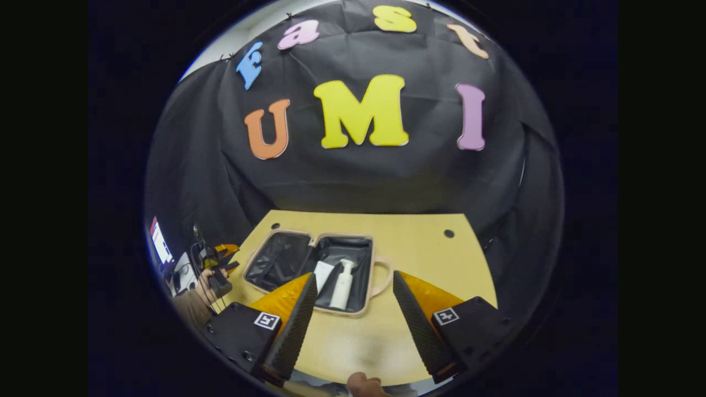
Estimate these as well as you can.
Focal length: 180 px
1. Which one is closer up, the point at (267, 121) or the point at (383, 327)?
the point at (383, 327)
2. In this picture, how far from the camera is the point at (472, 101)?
44.7 cm
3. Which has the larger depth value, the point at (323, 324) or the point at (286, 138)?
the point at (286, 138)
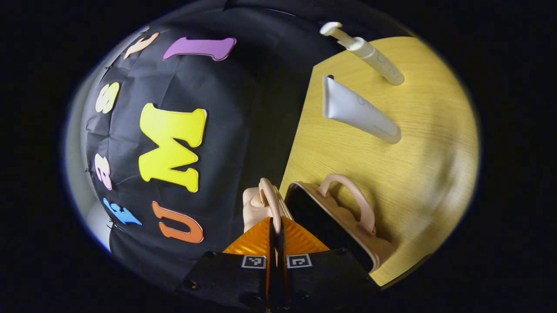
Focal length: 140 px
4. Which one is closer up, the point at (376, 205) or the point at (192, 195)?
the point at (376, 205)
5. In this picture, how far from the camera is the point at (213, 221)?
49.2 cm
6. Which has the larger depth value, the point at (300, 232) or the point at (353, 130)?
the point at (353, 130)
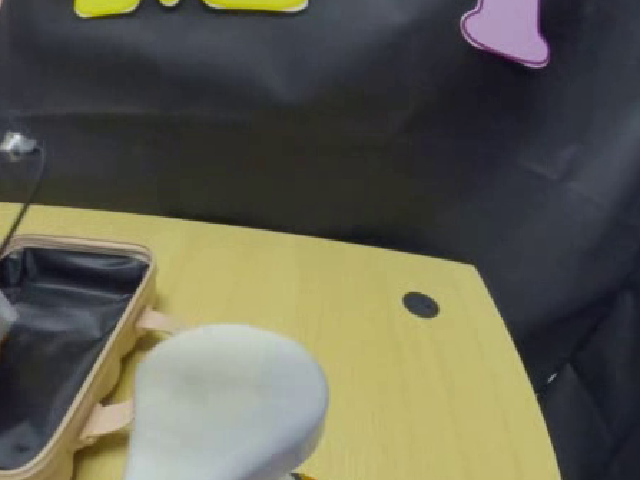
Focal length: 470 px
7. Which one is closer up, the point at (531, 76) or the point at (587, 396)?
the point at (531, 76)
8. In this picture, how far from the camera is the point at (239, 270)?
65.8 cm
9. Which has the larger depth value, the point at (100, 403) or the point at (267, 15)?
the point at (267, 15)
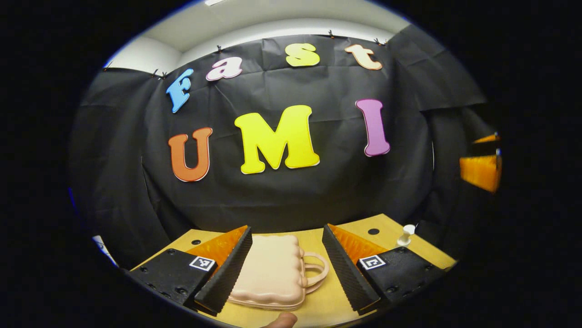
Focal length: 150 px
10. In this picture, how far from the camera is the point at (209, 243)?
8.6 cm
